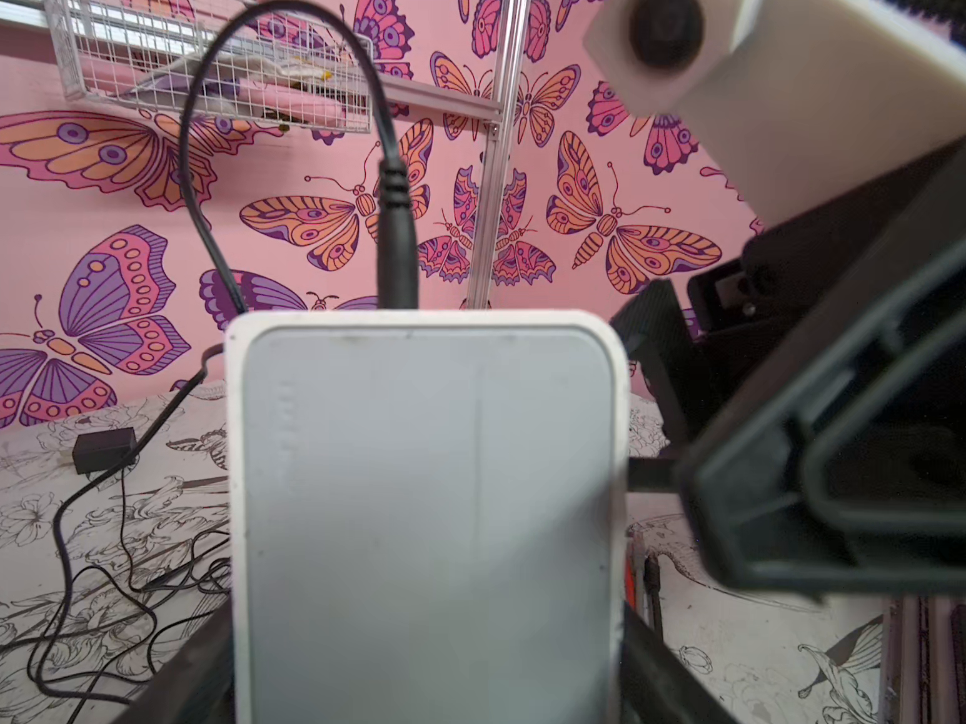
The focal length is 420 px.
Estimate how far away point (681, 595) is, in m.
0.365
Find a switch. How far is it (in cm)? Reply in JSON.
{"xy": [426, 487], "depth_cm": 7.5}
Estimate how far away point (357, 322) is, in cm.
7.3
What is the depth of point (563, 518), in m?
0.076
